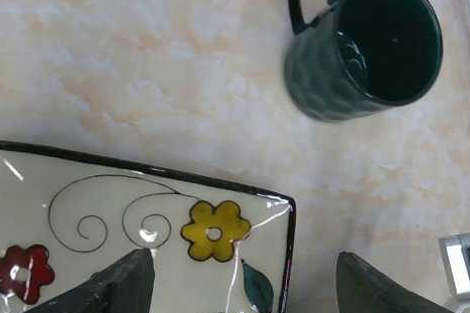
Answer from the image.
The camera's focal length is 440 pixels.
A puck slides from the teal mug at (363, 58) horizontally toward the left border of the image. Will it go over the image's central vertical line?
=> yes
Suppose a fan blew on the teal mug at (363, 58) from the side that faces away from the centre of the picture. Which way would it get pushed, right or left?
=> left
